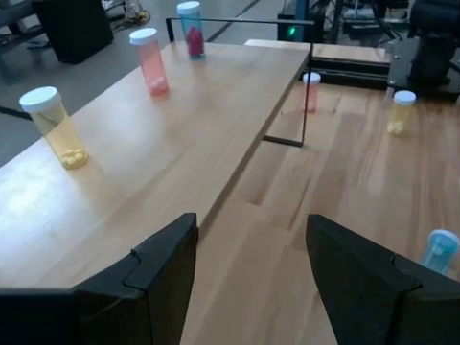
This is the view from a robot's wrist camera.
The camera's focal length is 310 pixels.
how long the yellow medicine bottle at (x=40, y=101) is?
6.5 cm
Quick check: width of the yellow medicine bottle at (x=40, y=101)?
2.3 cm
Depth of the pink bottle at (x=143, y=37) from the viewer?
29.9 cm
